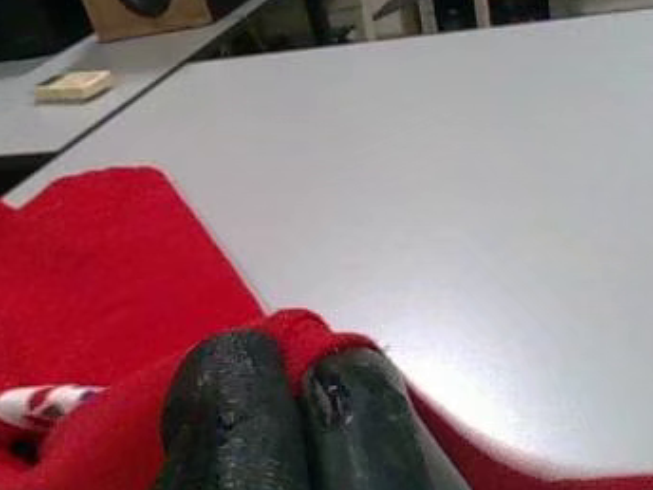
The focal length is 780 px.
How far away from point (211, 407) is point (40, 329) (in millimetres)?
383

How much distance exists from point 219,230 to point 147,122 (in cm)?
27.9

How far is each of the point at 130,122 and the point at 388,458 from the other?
0.726 meters

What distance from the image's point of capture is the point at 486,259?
0.406 metres

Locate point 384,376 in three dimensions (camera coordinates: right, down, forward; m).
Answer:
(0.006, 0.014, 0.081)

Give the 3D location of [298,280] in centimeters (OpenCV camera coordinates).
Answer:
(-1.7, 2.0, 43.0)

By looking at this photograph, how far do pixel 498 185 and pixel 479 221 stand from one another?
3.9 cm

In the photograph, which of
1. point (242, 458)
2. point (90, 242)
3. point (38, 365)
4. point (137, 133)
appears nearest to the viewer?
point (242, 458)

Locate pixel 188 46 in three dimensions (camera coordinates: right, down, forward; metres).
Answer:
(-0.163, -0.231, 0.897)

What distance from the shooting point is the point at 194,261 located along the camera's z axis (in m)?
0.452

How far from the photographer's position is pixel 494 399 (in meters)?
0.319

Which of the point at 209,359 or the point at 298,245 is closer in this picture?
the point at 209,359

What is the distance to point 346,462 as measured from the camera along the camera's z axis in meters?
0.066

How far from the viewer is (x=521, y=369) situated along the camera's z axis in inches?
13.05

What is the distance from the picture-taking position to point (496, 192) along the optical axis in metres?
0.461

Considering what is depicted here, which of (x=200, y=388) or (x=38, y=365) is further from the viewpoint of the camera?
(x=38, y=365)

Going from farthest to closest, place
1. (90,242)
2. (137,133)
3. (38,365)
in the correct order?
(137,133), (90,242), (38,365)

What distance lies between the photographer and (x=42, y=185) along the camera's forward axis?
2.173ft

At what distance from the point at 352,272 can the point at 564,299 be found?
4.42 inches

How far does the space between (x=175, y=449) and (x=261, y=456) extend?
0.41 inches

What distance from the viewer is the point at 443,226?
17.43 inches

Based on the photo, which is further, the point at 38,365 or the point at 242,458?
the point at 38,365

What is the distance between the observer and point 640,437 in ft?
0.938
